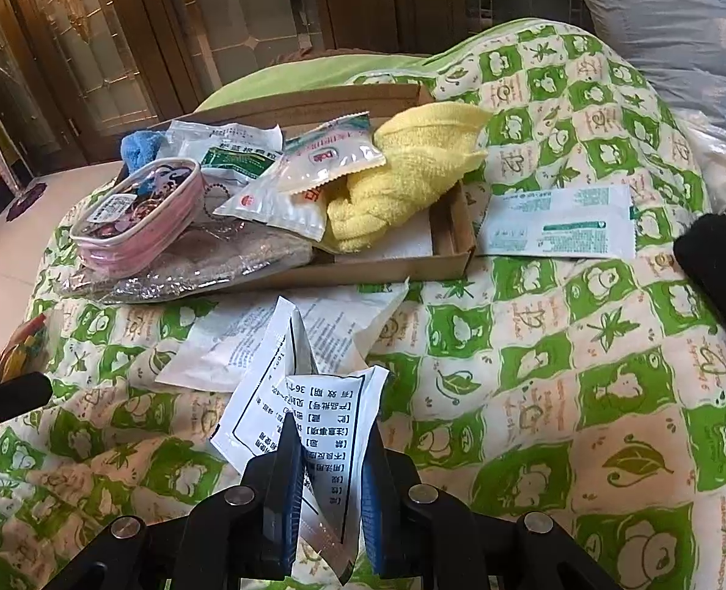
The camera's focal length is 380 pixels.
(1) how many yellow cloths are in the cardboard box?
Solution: there's one yellow cloth in the box.
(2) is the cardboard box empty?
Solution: no, it has several things in it.
(3) I want to know how far the white sachet at pixel (315, 422) is from the camera. In millimetres, please. Roughly is fine. Just the number.
Solution: 106
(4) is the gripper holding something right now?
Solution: yes, it's holding a white packet with black printing on it.
